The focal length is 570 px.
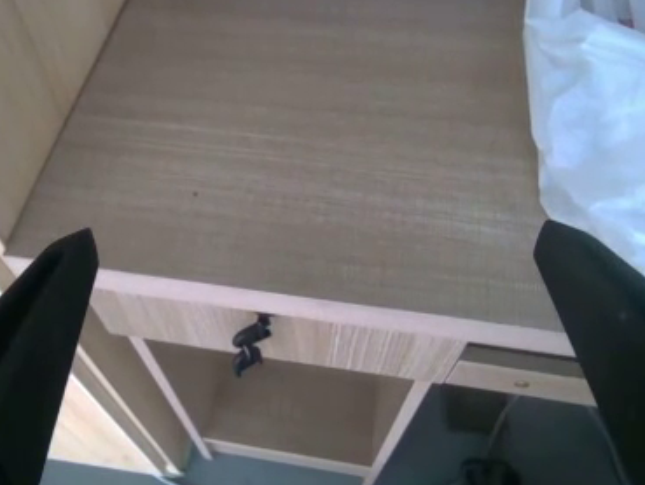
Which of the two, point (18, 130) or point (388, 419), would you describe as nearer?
point (18, 130)

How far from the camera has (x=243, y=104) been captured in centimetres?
44.6

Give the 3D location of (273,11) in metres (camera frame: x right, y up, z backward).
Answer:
(-0.045, 0.205, -0.512)

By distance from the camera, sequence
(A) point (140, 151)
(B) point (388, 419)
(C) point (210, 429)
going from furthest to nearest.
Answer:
(C) point (210, 429)
(B) point (388, 419)
(A) point (140, 151)

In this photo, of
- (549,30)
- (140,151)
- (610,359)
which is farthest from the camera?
(140,151)

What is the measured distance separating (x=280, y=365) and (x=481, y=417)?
383 millimetres

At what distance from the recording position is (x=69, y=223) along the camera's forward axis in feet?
1.234

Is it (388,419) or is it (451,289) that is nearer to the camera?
(451,289)

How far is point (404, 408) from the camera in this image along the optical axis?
0.606m

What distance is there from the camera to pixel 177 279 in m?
0.358

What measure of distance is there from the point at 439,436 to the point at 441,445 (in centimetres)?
1.5

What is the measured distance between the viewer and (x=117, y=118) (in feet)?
1.412

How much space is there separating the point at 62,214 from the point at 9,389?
33.0 cm

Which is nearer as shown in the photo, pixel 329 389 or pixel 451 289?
pixel 451 289

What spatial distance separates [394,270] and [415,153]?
0.338ft

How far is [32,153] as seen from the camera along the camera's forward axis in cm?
38.6

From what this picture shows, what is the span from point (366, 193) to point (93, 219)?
190 mm

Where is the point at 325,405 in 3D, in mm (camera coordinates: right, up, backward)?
(4, -264, -914)

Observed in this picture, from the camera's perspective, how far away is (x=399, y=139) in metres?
0.435

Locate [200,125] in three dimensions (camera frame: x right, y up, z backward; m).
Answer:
(-0.094, 0.089, -0.432)

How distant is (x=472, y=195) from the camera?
0.409 metres

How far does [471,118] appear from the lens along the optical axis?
0.450m

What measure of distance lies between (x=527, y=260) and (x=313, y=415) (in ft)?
1.979
